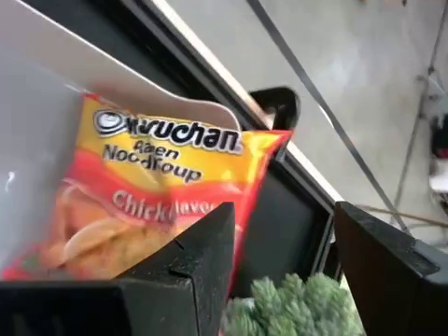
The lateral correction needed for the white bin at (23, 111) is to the left.
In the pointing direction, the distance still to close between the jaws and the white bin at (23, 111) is 8 centimeters.
